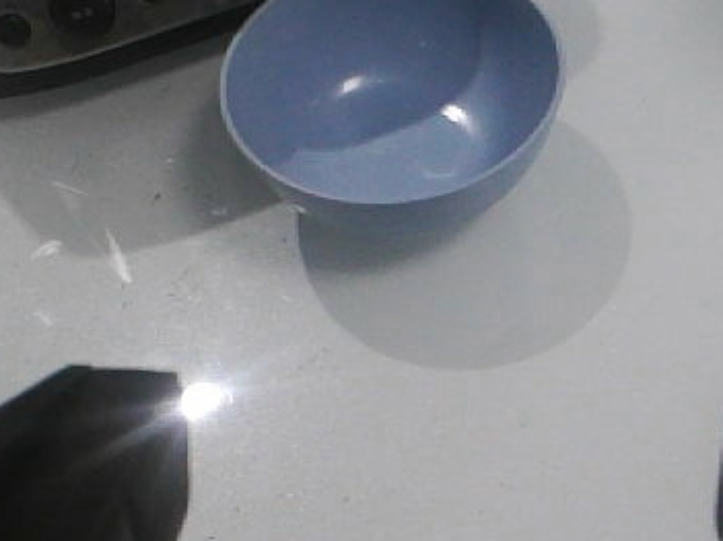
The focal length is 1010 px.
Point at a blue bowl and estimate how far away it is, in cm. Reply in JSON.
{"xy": [392, 87], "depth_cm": 45.3}
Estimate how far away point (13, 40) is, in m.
0.431
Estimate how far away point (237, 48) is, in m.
0.404
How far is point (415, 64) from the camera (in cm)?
45.1
